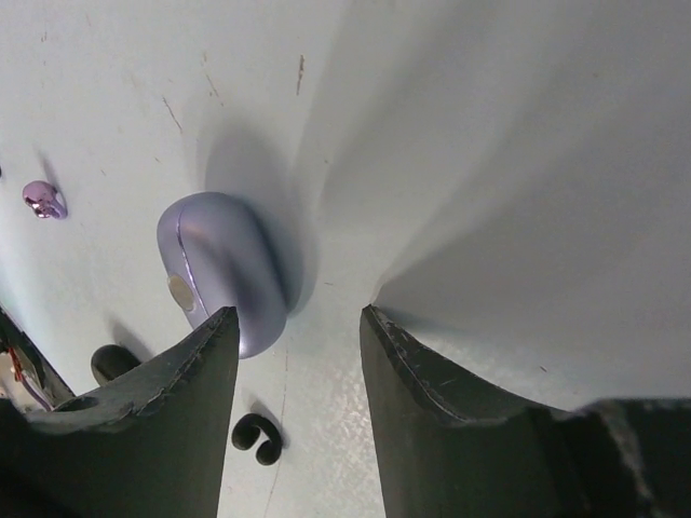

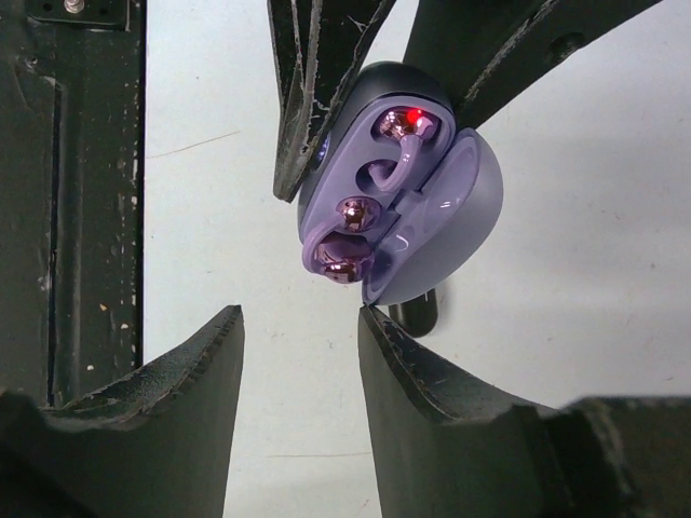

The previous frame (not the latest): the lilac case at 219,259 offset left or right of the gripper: 26 mm left
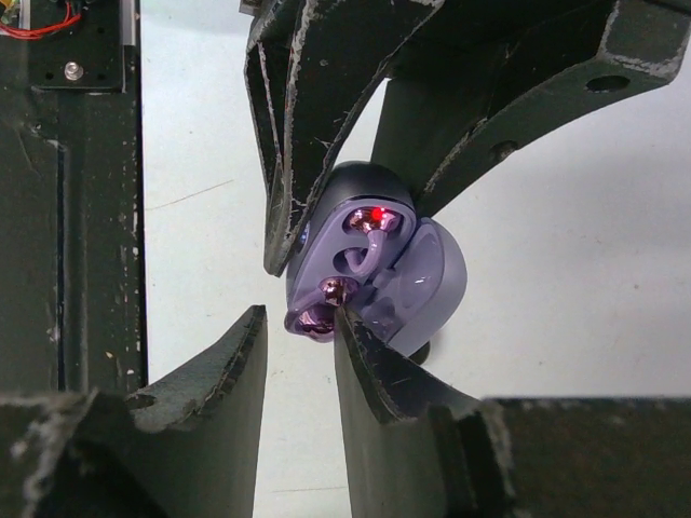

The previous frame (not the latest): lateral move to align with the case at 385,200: 24 mm right
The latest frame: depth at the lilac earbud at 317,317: 154 mm
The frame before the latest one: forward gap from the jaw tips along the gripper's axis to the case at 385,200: 14 mm
